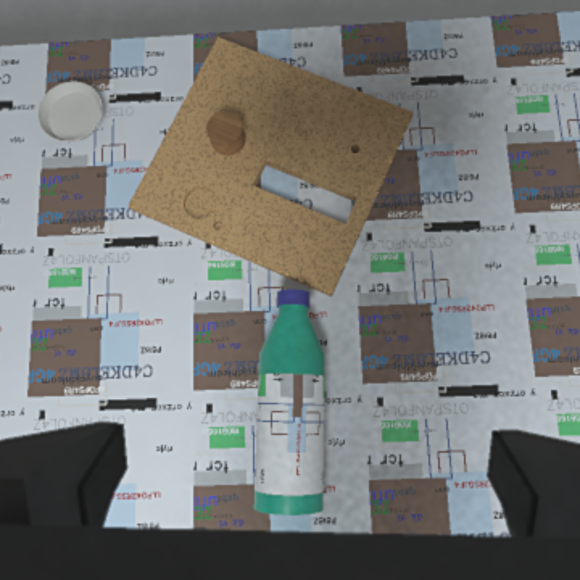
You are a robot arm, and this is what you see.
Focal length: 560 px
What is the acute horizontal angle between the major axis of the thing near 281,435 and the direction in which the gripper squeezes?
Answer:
90°
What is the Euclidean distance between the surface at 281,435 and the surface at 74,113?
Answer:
39 centimetres
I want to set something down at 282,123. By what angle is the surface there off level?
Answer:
0°
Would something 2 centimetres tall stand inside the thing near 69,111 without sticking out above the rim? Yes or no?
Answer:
No
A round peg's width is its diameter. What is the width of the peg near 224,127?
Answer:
3 centimetres
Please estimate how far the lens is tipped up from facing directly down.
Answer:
12°
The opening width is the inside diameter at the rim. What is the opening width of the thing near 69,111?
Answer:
6 centimetres
